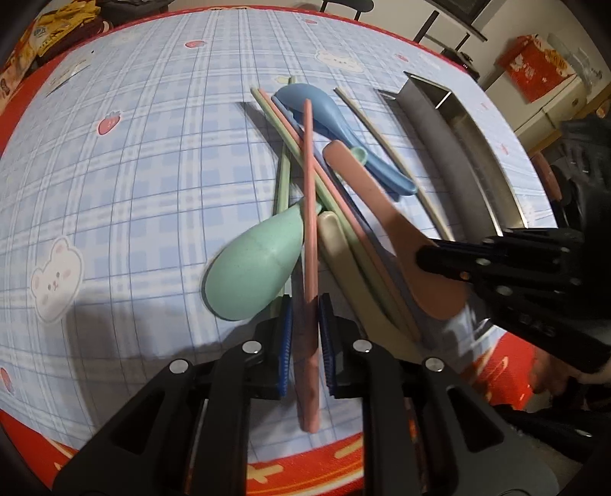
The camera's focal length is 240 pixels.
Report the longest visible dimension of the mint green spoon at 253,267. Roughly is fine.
0.07 m
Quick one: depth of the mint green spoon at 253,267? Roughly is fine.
0.12 m
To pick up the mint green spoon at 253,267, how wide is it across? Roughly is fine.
0.04 m
